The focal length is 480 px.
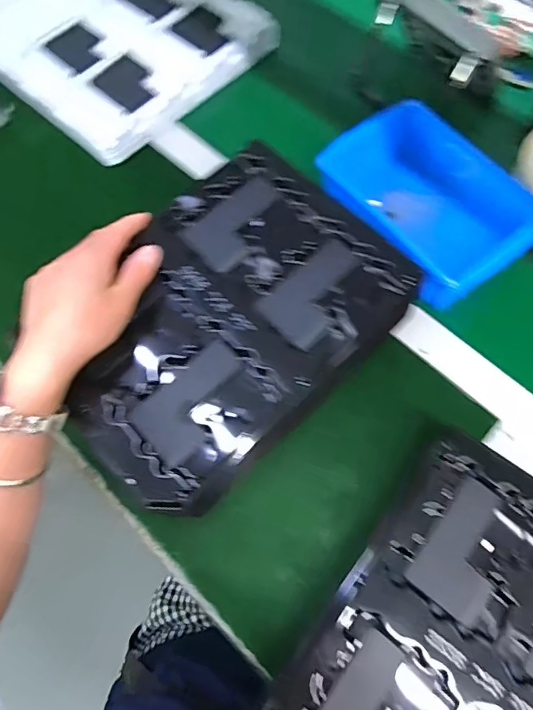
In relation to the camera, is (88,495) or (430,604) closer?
(430,604)

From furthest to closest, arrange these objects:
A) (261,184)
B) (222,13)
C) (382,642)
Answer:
(222,13)
(261,184)
(382,642)

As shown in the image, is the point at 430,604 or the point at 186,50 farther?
the point at 186,50

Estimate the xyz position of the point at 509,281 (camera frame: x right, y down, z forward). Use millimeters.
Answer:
(283, -84, 538)

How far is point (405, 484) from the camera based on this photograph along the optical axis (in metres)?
0.388

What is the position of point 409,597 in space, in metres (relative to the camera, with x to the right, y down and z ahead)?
(0.108, 0.182, 0.346)

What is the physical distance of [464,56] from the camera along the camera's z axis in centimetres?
50.5

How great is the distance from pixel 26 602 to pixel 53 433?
361mm

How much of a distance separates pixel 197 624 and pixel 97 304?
0.364 meters

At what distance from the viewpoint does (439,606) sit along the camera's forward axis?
1.123ft

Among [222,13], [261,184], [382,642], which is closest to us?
[382,642]

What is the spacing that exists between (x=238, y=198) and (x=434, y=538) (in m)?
0.338

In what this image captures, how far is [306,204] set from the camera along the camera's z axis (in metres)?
0.439

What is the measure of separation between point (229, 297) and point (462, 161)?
29.0 centimetres

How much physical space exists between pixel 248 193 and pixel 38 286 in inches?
7.75

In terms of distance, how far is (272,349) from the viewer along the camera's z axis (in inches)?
15.27

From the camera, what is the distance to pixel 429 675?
32.4cm

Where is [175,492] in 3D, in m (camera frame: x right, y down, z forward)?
(-0.065, 0.101, 0.351)

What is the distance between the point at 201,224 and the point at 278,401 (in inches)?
7.27

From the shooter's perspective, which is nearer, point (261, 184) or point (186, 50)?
point (261, 184)

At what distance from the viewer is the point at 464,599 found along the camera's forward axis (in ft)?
1.123

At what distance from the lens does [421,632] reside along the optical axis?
1.102 ft

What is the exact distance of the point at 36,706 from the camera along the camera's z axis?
23.08 inches
